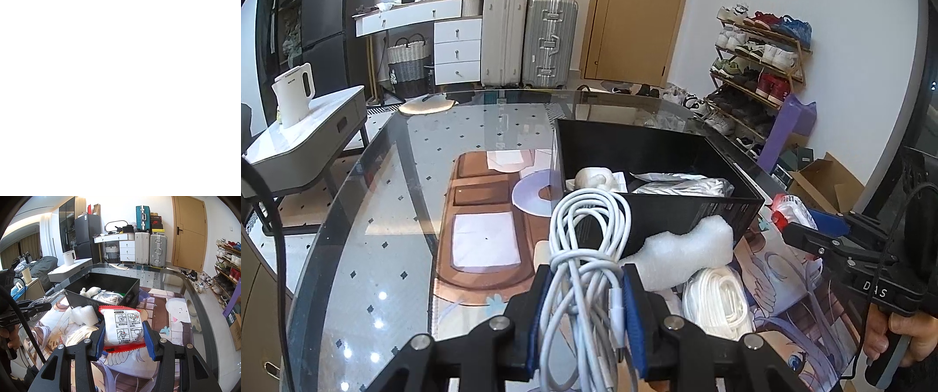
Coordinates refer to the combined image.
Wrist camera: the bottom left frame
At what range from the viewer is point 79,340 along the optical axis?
0.155 meters

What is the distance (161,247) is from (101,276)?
170.2cm

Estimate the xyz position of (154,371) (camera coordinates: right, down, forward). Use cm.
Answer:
(5.1, 12.4, 12.1)

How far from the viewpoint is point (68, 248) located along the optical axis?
6.929 ft

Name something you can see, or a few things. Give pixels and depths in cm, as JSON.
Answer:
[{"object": "black box", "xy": [81, 300], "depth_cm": 18.7}, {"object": "red-edged white packet", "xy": [124, 327], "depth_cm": 10.5}]

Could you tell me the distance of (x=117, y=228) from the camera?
1639 mm

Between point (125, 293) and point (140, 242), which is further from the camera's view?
point (140, 242)

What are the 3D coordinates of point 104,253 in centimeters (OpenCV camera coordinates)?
(-54.5, -126.6, 220.8)

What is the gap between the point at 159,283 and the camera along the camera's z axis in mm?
380

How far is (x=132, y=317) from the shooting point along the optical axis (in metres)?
0.115

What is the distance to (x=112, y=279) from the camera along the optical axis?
0.873 feet

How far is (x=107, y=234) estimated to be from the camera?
1.660 meters

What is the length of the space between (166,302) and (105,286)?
0.199m

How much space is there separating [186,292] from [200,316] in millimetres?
134

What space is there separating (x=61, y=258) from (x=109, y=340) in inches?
137.34

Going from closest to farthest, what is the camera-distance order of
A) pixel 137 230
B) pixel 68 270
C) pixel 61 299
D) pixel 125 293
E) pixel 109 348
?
pixel 109 348, pixel 125 293, pixel 61 299, pixel 68 270, pixel 137 230

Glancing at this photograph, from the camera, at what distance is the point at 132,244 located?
1659 mm

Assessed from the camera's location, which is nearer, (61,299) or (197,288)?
(61,299)
